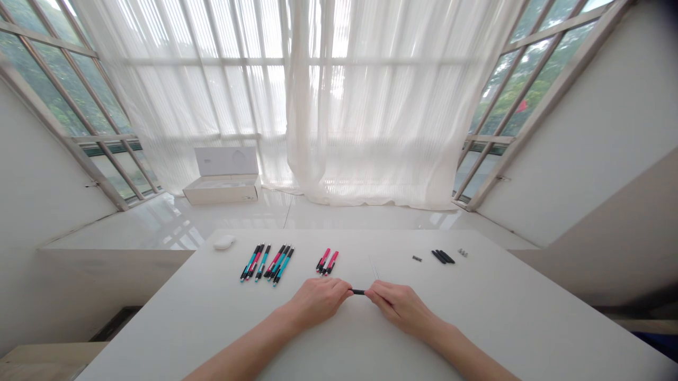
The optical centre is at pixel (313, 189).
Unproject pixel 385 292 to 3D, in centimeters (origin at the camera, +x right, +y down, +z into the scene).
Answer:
(13.1, 25.0, 30.1)

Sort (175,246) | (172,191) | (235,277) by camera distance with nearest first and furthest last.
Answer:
(235,277), (172,191), (175,246)

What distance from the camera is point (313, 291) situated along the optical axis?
31.3cm

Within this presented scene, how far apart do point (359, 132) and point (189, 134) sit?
916mm

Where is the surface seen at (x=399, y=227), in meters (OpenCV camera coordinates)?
(0.654, 0.381, 1.249)

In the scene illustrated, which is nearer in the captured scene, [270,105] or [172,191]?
[270,105]

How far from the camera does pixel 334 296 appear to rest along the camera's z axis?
0.977ft

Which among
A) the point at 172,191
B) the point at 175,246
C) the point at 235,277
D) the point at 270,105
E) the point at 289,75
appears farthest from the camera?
the point at 175,246

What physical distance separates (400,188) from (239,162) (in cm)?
99.3

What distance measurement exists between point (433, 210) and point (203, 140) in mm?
1366

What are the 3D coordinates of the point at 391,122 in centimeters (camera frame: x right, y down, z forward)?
(40.3, -46.1, 85.2)

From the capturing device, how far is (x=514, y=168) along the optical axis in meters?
0.65

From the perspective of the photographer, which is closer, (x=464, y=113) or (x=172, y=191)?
(x=464, y=113)

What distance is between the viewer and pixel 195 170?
39.98 inches

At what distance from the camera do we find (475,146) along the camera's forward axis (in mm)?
797

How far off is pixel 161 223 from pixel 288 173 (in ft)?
2.95

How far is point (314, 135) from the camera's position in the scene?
86.7 cm

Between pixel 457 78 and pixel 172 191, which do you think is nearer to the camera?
pixel 457 78

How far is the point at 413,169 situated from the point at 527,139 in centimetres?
40.5

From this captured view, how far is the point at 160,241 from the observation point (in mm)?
1056

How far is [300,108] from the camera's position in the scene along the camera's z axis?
2.600ft

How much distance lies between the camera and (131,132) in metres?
0.84

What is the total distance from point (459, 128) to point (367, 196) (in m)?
0.62
